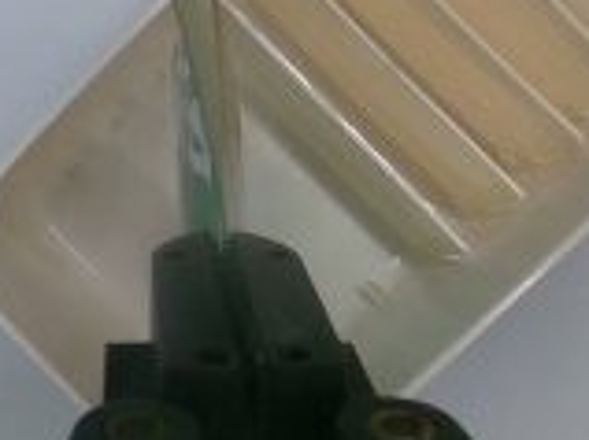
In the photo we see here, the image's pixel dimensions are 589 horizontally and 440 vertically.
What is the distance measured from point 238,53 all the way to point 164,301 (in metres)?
0.226

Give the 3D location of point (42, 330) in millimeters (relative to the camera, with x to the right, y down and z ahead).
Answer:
(-82, 36, 250)

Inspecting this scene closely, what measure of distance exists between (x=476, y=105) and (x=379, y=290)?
7.9 cm

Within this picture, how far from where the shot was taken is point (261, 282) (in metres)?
0.107

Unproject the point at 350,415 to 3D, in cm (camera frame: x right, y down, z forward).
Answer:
(0.5, 1.8, 7.7)

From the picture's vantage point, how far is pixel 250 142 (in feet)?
1.070

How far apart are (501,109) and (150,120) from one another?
5.13 inches

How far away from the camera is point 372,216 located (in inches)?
13.04

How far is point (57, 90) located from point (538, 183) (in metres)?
0.185

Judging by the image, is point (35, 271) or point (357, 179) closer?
point (35, 271)

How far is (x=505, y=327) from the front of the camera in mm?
344

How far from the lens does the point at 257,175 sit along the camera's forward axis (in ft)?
1.074

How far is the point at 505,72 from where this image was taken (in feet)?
0.959

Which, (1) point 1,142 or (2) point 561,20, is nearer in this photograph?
(2) point 561,20

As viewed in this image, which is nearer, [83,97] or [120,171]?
[83,97]

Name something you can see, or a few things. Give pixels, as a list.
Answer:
- packet (198, 49)

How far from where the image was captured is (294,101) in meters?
0.321

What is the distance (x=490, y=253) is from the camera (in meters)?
0.284
